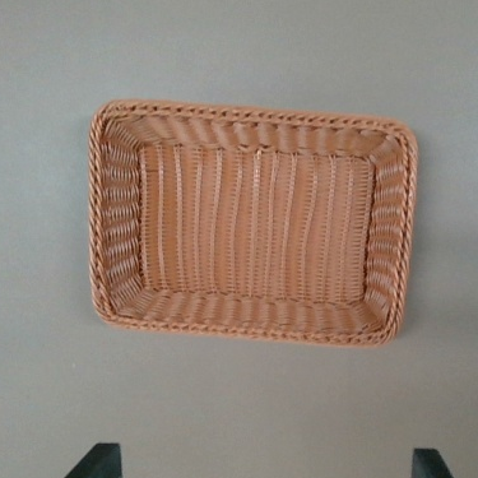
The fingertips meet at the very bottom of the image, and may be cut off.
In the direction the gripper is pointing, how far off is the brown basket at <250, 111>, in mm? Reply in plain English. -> Moving straight along its axis, the tool tip reaches the level of the brown basket at <250, 111> after 364 mm.
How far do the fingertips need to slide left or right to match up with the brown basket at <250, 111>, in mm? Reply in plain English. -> The side-to-side move that centers the gripper on the brown basket at <250, 111> is 40 mm to the left.
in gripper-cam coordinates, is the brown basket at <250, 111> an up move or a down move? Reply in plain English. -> In the camera picture, the vertical way to aim at the brown basket at <250, 111> is up.
